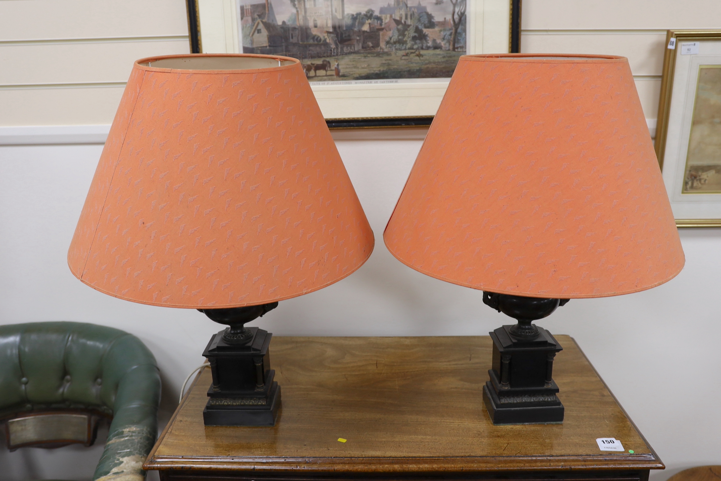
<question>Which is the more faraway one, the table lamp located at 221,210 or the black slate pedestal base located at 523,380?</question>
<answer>the black slate pedestal base</answer>
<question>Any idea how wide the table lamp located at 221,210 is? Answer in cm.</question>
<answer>55.9cm</answer>
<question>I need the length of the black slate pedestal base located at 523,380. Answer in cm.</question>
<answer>18.9cm</answer>
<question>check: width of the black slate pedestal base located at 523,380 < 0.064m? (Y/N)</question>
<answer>N</answer>
